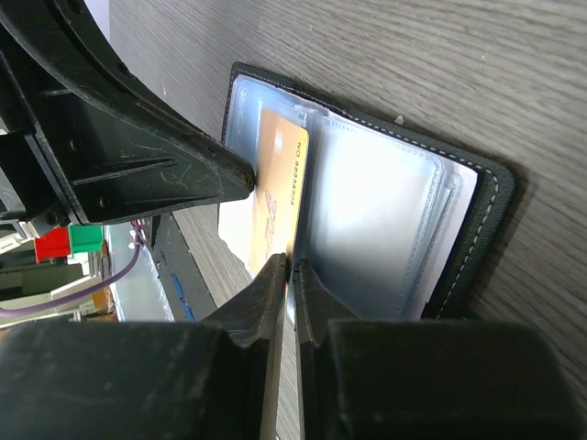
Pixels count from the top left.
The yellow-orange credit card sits 51 millimeters from the gripper's fingertips.
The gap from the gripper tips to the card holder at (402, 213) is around 59 millimeters.
